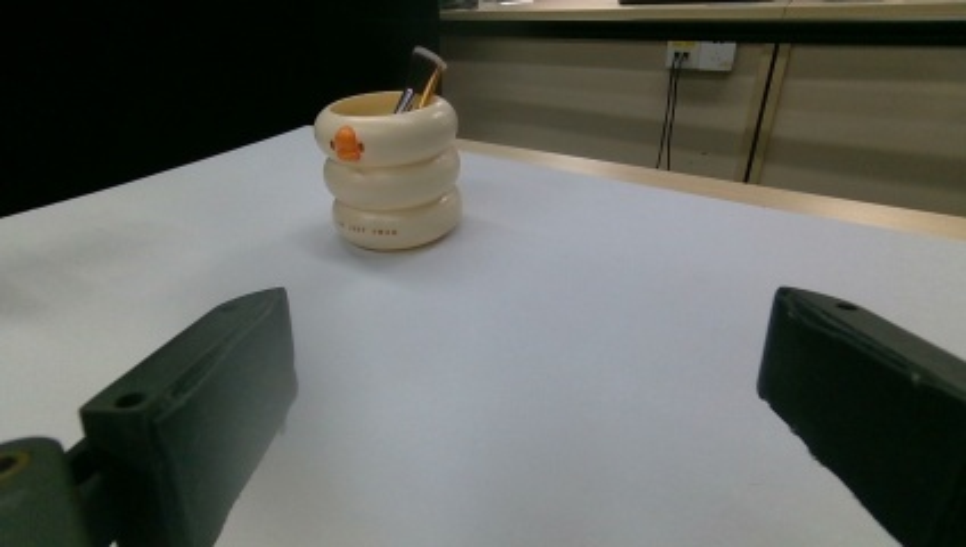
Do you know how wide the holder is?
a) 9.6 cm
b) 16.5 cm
a

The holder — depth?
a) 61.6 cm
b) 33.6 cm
b

